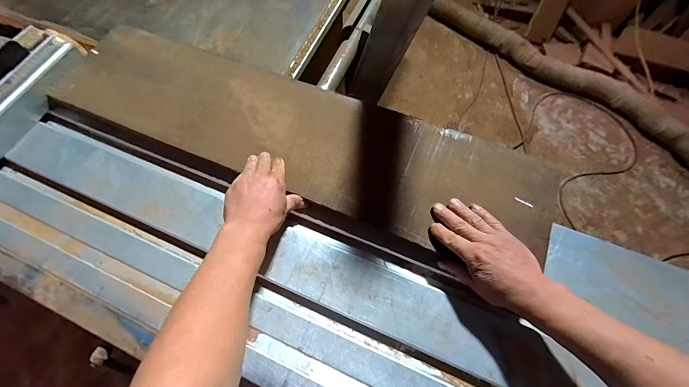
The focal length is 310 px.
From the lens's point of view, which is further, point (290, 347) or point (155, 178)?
point (155, 178)

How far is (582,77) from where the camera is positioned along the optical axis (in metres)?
1.761

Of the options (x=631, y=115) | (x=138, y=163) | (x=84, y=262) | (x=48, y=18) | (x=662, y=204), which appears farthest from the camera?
(x=631, y=115)

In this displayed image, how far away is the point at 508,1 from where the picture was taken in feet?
7.330

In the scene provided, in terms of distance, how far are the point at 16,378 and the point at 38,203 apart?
47.79 inches

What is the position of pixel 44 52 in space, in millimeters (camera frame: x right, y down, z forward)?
(-553, -259, 571)

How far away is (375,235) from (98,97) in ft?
1.882

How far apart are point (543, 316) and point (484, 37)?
212.0 cm

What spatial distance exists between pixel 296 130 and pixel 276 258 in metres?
0.220

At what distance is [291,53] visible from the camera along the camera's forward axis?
646mm

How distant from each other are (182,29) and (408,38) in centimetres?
48.6

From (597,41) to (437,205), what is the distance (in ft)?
7.499

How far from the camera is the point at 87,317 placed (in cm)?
44.7

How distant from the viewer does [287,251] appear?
1.561ft

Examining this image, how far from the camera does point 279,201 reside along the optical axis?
0.428 meters

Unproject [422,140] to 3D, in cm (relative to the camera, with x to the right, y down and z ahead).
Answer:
(13.1, -8.9, 52.3)

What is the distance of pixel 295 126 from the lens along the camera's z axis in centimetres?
54.1

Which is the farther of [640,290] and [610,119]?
[610,119]

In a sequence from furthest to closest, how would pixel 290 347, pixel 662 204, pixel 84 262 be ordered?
pixel 662 204
pixel 84 262
pixel 290 347

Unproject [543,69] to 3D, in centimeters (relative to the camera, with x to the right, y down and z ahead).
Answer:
(119.8, -74.6, 186.2)

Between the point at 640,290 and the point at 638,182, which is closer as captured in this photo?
the point at 640,290

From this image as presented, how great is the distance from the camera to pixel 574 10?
201.8 cm

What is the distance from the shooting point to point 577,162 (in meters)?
1.618
